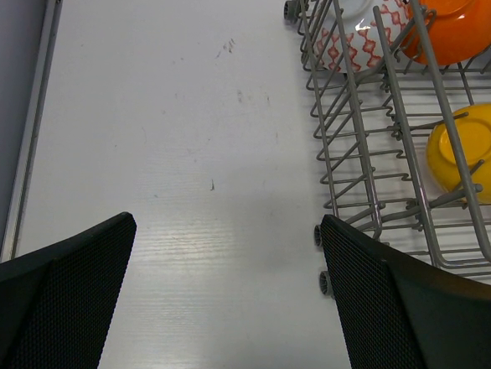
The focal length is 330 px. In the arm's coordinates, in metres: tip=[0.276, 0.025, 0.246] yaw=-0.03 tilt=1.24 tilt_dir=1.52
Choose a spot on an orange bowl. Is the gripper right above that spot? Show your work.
Orange bowl: at (458, 17)
Spot straight below the gripper: (220, 271)
Gap right in the image ≈ 0.258 m
Gap up in the image ≈ 0.270 m
Image right, in the arm's axes = (cos(yaw), sin(yaw)) = (cos(-0.03), sin(-0.03)) = (1.000, -0.030)
Image up, in the arm's axes = (-sin(yaw), cos(yaw)) = (0.030, 1.000)
Move = gap right × image right + gap up × image up = 0.258 × (1.000, -0.030) + 0.270 × (0.030, 1.000) = (0.266, 0.262) m
Target = tip + move = (0.276, 0.025) + (0.266, 0.262) = (0.542, 0.287) m
Distance to move = √(0.266² + 0.262²) = 0.373 m
Lined up (within 0.02 m)? 0.373 ≥ 0.02, so no
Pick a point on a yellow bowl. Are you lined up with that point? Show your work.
Yellow bowl: at (472, 150)
Spot straight below the gripper: (220, 271)
Gap right in the image ≈ 0.245 m
Gap up in the image ≈ 0.109 m
Image right, in the arm's axes = (cos(yaw), sin(yaw)) = (cos(-0.03), sin(-0.03)) = (1.000, -0.030)
Image up, in the arm's axes = (-sin(yaw), cos(yaw)) = (0.030, 1.000)
Move = gap right × image right + gap up × image up = 0.245 × (1.000, -0.030) + 0.109 × (0.030, 1.000) = (0.248, 0.102) m
Target = tip + move = (0.276, 0.025) + (0.248, 0.102) = (0.524, 0.127) m
Distance to move = √(0.248² + 0.102²) = 0.268 m
Lined up (within 0.02 m)? 0.268 ≥ 0.02, so no
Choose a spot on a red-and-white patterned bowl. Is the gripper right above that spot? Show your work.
Red-and-white patterned bowl: at (353, 20)
Spot straight below the gripper: (220, 271)
Gap right in the image ≈ 0.137 m
Gap up in the image ≈ 0.260 m
Image right, in the arm's axes = (cos(yaw), sin(yaw)) = (cos(-0.03), sin(-0.03)) = (1.000, -0.030)
Image up, in the arm's axes = (-sin(yaw), cos(yaw)) = (0.030, 1.000)
Move = gap right × image right + gap up × image up = 0.137 × (1.000, -0.030) + 0.260 × (0.030, 1.000) = (0.145, 0.256) m
Target = tip + move = (0.276, 0.025) + (0.145, 0.256) = (0.421, 0.281) m
Distance to move = √(0.145² + 0.256²) = 0.294 m
Lined up (within 0.02 m)? 0.294 ≥ 0.02, so no
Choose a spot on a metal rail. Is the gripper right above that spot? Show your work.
Metal rail: at (31, 128)
Spot straight below the gripper: (220, 271)
Gap right in the image ≈ -0.253 m
Gap up in the image ≈ 0.175 m
Image right, in the arm's axes = (cos(yaw), sin(yaw)) = (cos(-0.03), sin(-0.03)) = (1.000, -0.030)
Image up, in the arm's axes = (-sin(yaw), cos(yaw)) = (0.030, 1.000)
Move = gap right × image right + gap up × image up = -0.253 × (1.000, -0.030) + 0.175 × (0.030, 1.000) = (-0.248, 0.183) m
Target = tip + move = (0.276, 0.025) + (-0.248, 0.183) = (0.028, 0.208) m
Distance to move = √((-0.248)² + 0.183²) = 0.308 m
Lined up (within 0.02 m)? 0.308 ≥ 0.02, so no
